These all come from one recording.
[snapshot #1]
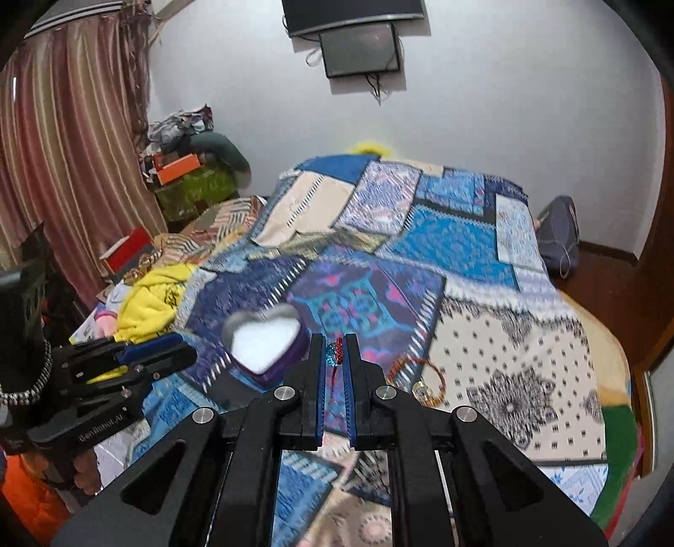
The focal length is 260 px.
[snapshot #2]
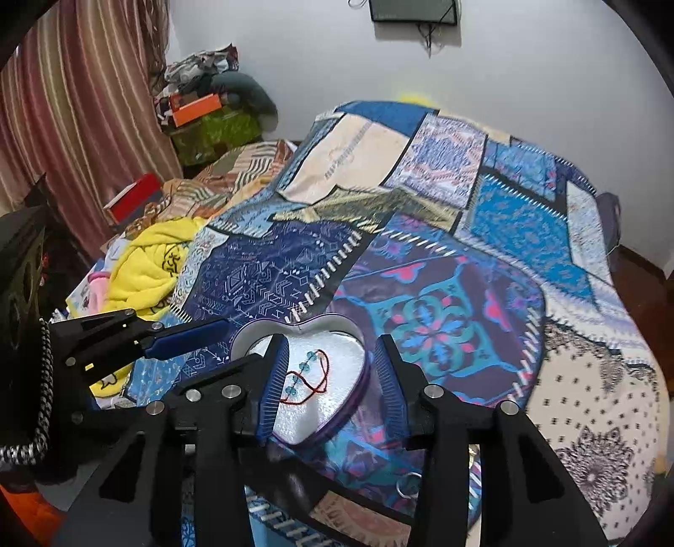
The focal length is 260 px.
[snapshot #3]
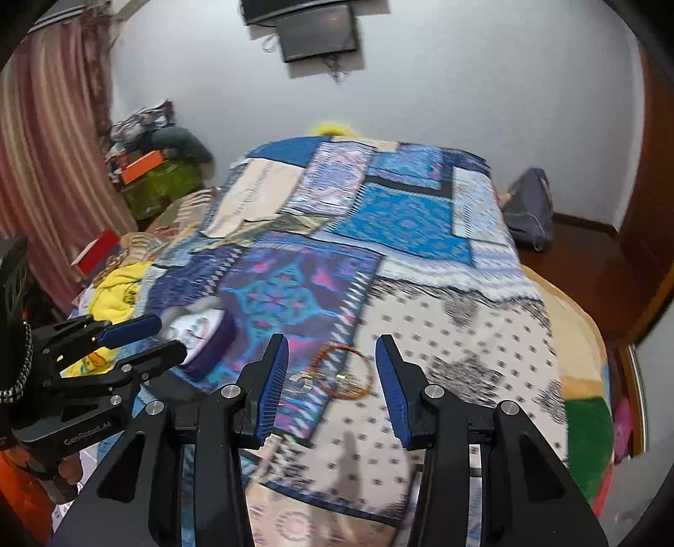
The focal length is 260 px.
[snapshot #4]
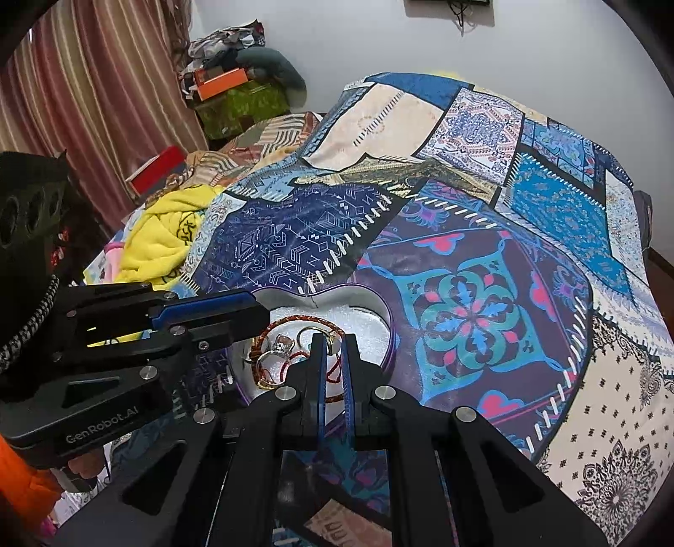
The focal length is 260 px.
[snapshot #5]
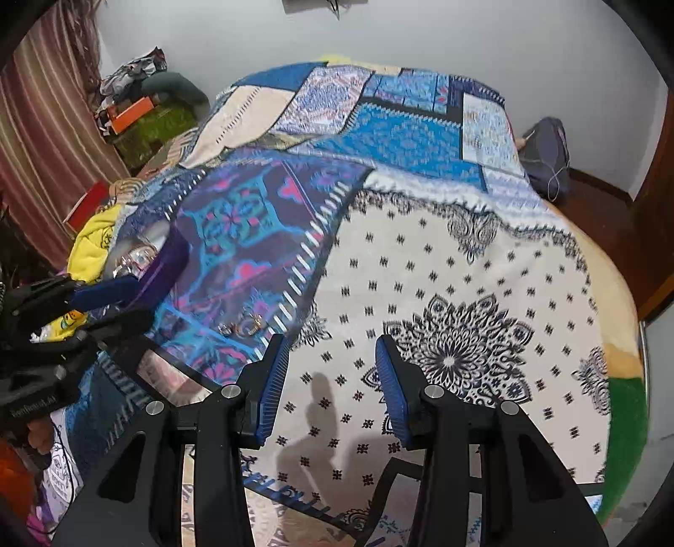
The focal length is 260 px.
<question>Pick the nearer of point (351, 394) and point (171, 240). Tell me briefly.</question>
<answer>point (351, 394)</answer>
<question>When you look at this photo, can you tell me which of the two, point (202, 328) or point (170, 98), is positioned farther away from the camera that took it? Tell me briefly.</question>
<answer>Point (170, 98), it's more distant.</answer>
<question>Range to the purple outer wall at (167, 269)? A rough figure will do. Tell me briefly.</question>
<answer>It's about 8 inches away.</answer>
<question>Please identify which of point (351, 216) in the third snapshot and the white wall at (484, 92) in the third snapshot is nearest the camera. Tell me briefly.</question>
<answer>It looks like point (351, 216) in the third snapshot is nearer.</answer>
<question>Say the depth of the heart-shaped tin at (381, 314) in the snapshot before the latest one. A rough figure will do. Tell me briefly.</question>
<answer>About 6 inches.</answer>
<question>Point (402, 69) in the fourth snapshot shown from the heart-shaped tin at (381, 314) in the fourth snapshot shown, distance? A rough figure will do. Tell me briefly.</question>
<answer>Best guess: 54 inches.</answer>
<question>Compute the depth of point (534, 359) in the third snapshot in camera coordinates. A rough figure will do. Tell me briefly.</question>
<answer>Estimated at 7 inches.</answer>
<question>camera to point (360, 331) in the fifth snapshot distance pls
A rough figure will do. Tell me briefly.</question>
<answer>Looks like 7 inches.</answer>
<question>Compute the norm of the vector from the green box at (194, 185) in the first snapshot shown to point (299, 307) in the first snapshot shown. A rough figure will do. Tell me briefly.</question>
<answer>It comes to 58 inches.</answer>
